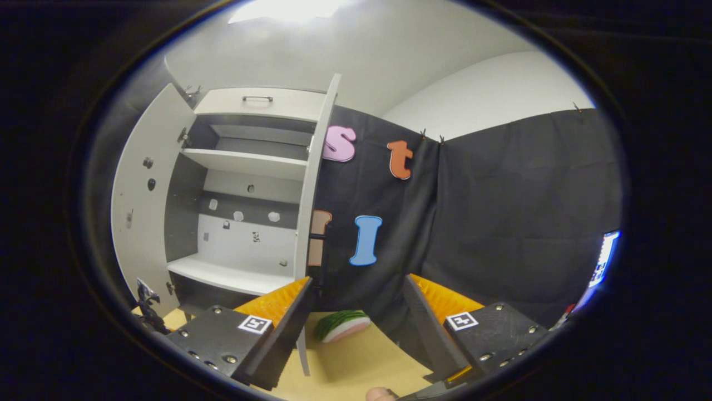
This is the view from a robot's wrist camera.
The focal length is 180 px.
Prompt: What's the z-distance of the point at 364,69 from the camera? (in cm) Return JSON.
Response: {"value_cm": 133.3}

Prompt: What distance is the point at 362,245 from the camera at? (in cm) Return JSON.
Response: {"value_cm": 92.7}

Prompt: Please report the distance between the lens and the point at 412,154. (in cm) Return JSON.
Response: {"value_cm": 104.9}

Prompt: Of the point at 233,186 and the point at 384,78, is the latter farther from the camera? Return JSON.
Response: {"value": true}

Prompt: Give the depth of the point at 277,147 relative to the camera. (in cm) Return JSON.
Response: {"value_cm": 70.9}

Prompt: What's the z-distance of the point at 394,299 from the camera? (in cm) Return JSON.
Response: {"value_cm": 98.2}

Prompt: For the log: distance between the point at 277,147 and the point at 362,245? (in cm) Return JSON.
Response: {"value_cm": 70.5}

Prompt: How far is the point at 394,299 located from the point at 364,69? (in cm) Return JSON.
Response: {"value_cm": 229.3}

